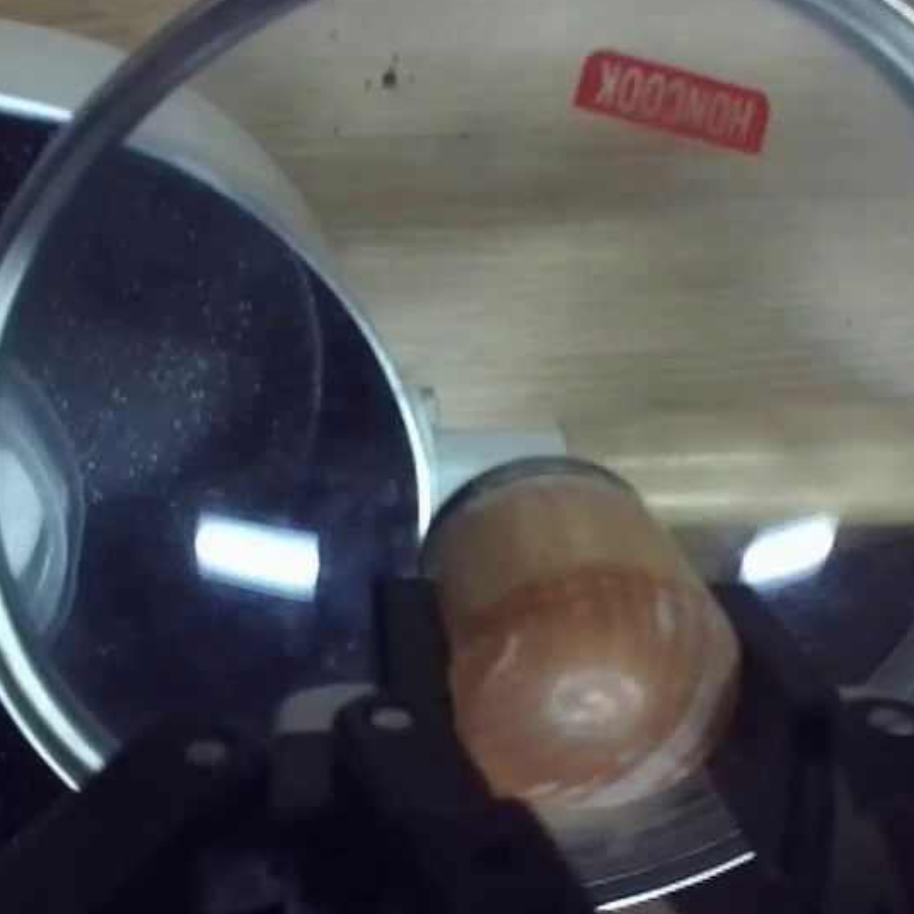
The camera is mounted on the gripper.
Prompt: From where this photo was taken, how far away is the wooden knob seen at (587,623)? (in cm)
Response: 14.6 cm.

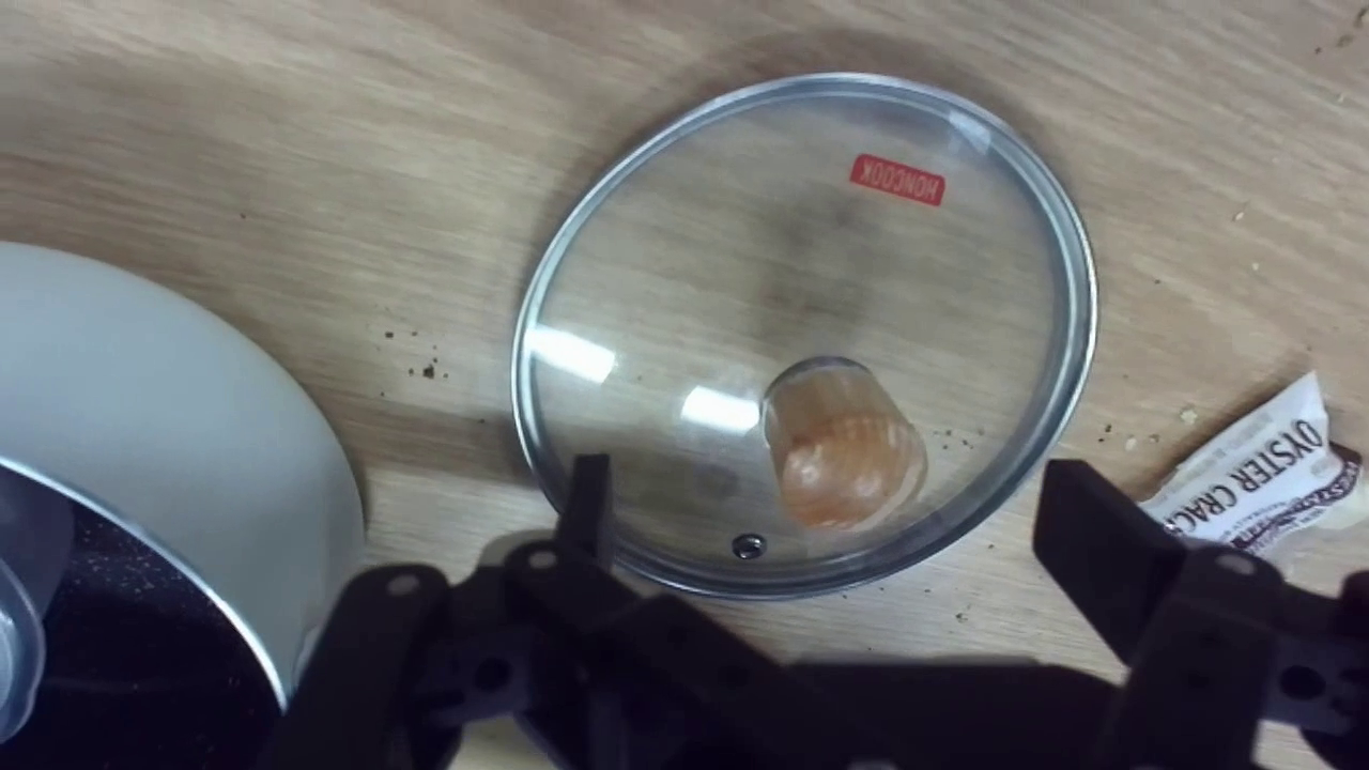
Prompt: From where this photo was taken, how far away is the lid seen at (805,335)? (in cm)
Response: 23.3 cm.

